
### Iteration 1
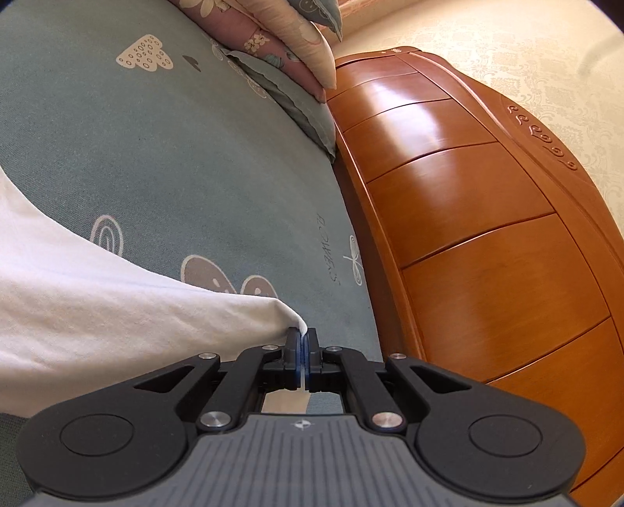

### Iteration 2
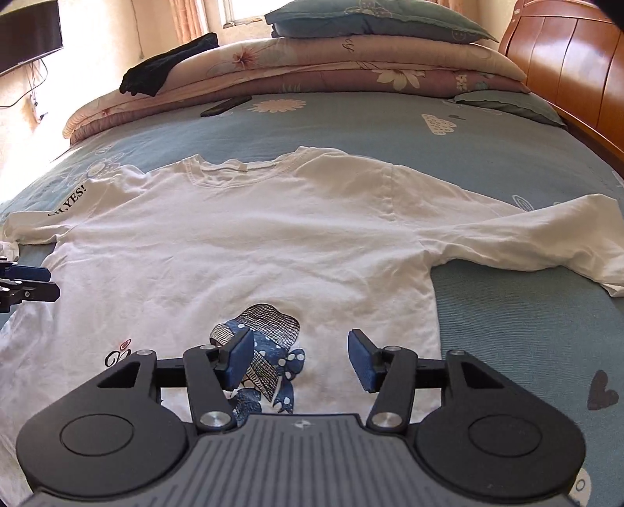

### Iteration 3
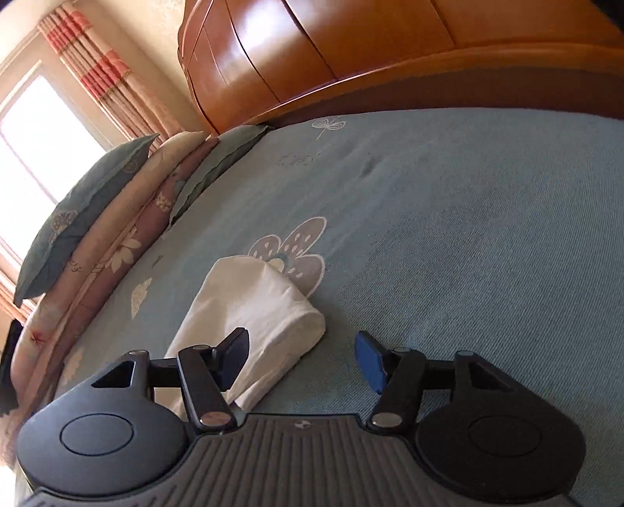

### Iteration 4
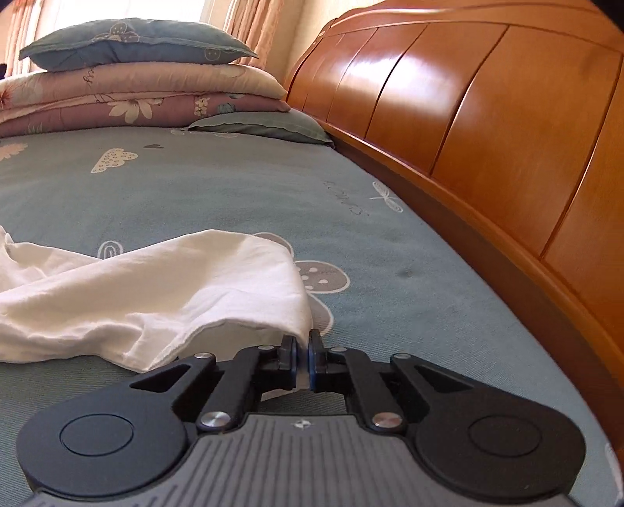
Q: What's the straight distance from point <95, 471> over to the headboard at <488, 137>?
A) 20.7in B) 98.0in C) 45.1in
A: A
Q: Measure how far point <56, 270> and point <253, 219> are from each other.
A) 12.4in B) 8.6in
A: B
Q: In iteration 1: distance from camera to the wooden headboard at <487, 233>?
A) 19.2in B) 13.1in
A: A
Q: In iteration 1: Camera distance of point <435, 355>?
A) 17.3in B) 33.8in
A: A
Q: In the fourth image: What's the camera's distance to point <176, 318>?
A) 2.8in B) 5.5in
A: B
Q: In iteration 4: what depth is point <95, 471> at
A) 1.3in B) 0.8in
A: A
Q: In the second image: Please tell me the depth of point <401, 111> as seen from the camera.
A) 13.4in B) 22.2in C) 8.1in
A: B
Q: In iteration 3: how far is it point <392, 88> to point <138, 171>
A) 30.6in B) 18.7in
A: A
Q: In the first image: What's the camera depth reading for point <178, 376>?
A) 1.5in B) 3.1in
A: B
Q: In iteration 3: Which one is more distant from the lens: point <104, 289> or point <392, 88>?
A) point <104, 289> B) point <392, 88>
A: A
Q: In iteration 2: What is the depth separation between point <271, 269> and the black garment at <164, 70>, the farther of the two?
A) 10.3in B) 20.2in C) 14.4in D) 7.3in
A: B
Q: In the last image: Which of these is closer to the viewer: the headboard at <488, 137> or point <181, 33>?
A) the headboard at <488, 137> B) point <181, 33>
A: A
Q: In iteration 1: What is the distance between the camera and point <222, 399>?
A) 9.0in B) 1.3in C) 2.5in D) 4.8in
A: C
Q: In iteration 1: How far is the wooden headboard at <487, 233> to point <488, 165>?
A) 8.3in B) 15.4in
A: A
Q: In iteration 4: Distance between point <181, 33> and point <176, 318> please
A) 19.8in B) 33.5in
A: B
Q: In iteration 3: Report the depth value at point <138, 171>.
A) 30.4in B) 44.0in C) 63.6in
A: A
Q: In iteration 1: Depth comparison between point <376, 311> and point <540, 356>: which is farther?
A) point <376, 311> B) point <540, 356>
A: A
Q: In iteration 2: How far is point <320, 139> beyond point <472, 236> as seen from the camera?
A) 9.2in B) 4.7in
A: A
